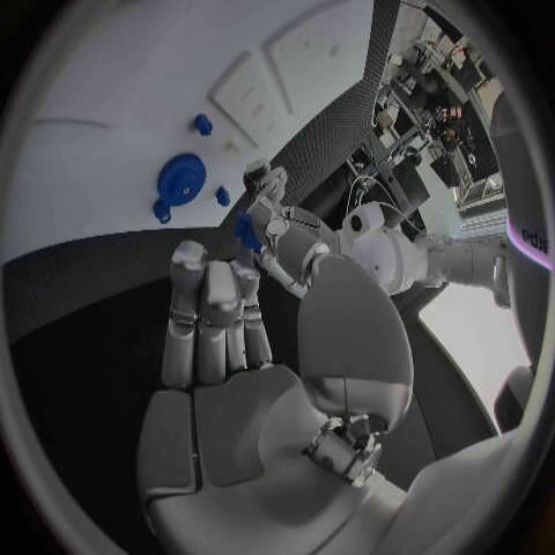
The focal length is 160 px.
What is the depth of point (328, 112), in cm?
21.9
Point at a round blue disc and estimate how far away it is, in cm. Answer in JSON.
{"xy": [182, 178], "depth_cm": 13.8}
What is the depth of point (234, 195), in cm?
27.3
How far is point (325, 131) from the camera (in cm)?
26.8
